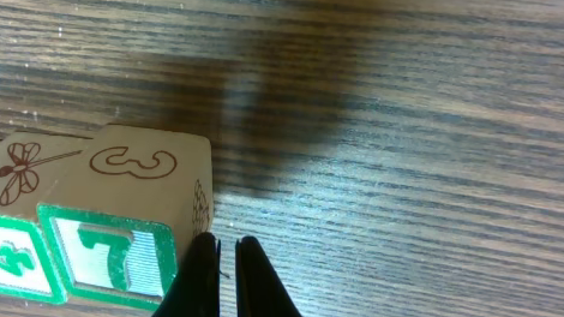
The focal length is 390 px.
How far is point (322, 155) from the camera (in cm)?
9.6
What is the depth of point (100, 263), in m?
0.085
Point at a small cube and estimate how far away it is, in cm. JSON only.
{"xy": [125, 211], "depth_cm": 7.9}
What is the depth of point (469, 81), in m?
0.080
